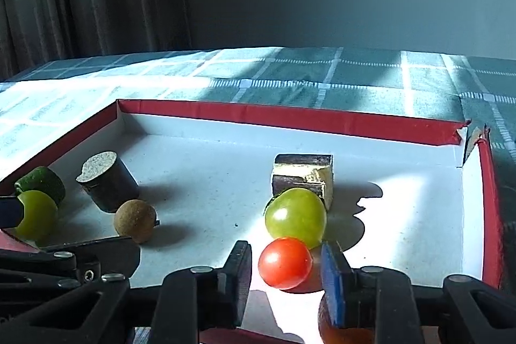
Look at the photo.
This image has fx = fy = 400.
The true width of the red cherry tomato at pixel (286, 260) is three centimetres.
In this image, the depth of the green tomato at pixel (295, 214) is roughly twenty-one centimetres.
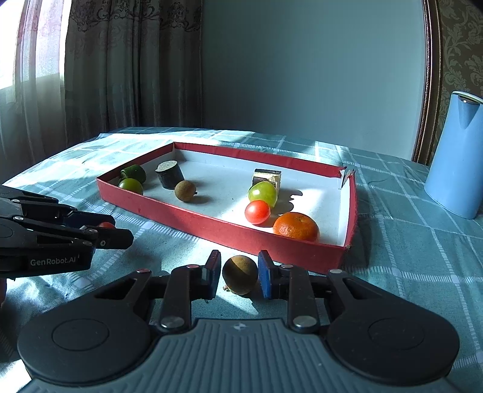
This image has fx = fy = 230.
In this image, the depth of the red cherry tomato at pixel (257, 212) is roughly twenty-four centimetres.
